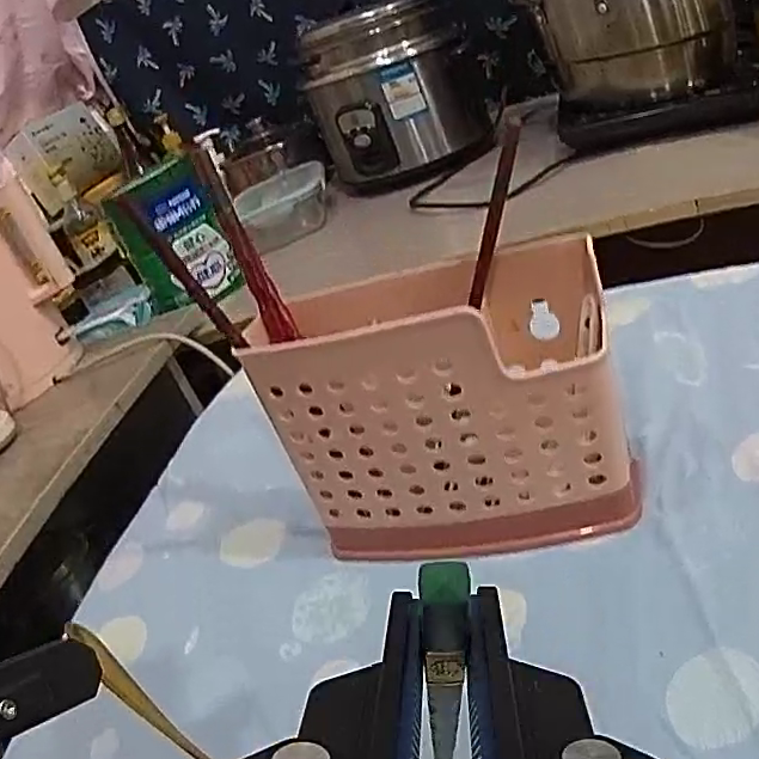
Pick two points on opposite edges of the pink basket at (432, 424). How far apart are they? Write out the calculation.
Physical size ~ 17.9 cm
Edge pixels: (284, 445), (615, 379)
Size in the image = sqrt((615 - 284)**2 + (445 - 379)**2) = 338 px
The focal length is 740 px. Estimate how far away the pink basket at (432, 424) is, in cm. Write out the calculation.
Depth = focal length * physical size / size in the image = 740 * 17.9 / 338 = 39.2 cm
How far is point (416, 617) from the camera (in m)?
0.117
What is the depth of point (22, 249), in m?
0.760
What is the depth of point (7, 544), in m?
0.524
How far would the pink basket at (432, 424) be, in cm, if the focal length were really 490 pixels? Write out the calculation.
Depth = focal length * physical size / size in the image = 490 * 17.9 / 338 = 25.9 cm
